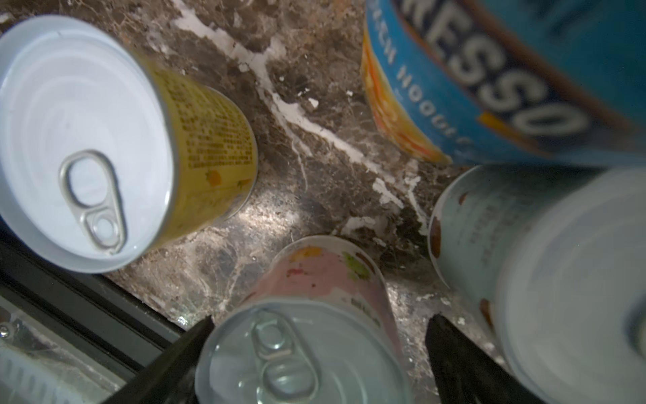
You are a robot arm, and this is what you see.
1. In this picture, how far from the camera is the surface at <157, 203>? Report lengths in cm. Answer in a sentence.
The distance between the lens and the surface at <157, 203> is 7.3cm.
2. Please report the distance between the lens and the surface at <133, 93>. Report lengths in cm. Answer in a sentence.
The depth of the surface at <133, 93> is 6.7cm.
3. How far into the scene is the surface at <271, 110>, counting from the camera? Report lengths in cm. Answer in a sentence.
From the lens, the surface at <271, 110> is about 12.3cm away.
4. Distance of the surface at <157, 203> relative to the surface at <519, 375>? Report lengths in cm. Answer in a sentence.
Measured in 3D, the distance from the surface at <519, 375> to the surface at <157, 203> is 12.0cm.
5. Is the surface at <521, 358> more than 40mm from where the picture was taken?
yes
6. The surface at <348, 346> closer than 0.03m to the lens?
no
